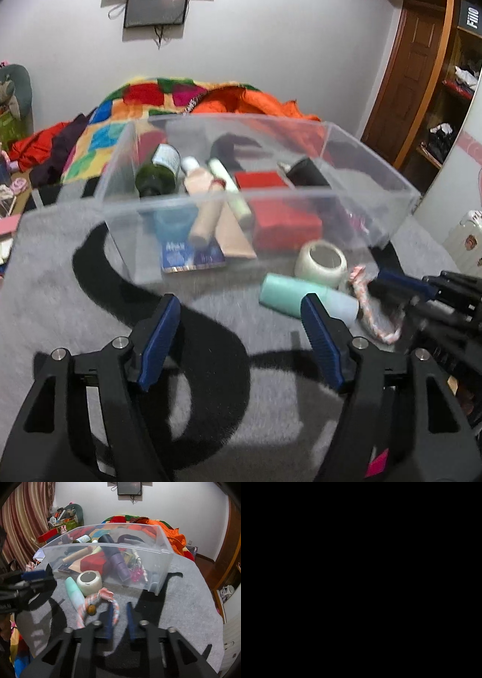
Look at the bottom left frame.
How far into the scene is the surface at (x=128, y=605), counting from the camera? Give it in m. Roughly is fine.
0.11 metres
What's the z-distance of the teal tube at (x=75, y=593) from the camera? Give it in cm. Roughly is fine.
12 centimetres
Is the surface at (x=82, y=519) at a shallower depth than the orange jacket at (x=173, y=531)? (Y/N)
N
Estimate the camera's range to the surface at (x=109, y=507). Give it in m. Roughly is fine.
1.30 metres
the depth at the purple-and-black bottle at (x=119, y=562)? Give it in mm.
122 millimetres
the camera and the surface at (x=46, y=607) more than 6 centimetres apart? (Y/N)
Y
